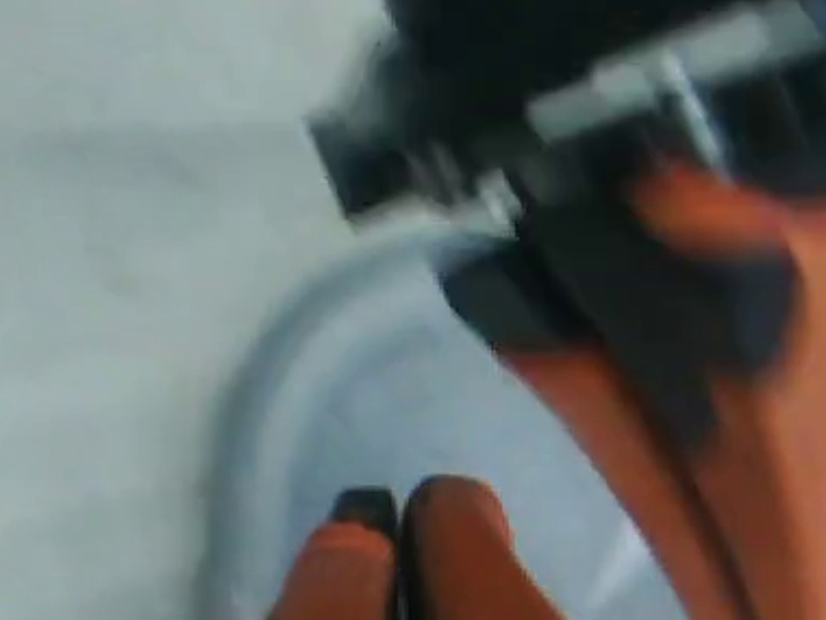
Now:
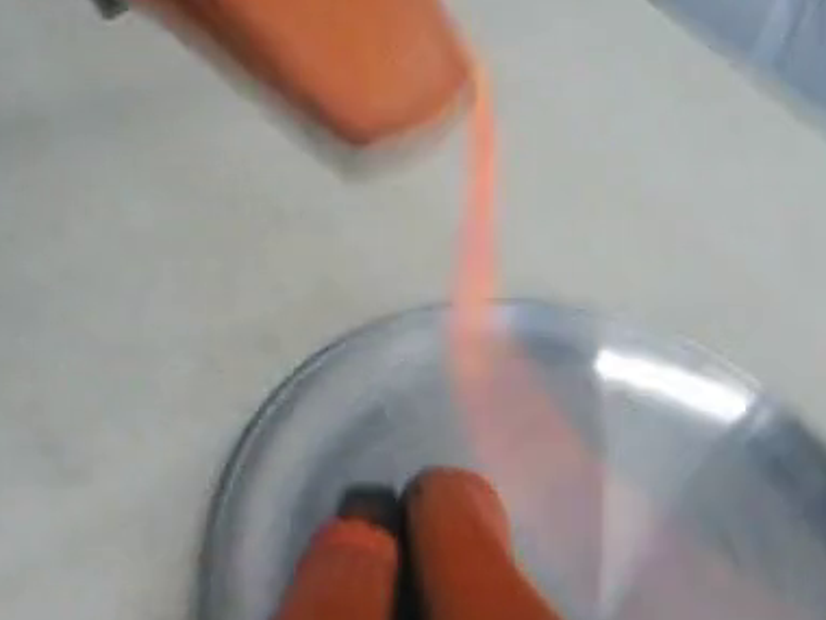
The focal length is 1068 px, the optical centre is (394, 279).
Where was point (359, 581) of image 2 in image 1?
on the gripper
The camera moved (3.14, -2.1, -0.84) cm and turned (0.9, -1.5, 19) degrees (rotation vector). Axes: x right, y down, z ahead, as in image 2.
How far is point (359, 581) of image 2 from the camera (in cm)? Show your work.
Same point in image 1: it moves with the camera, so can't triangulate
Depth ≈ 9.2 cm
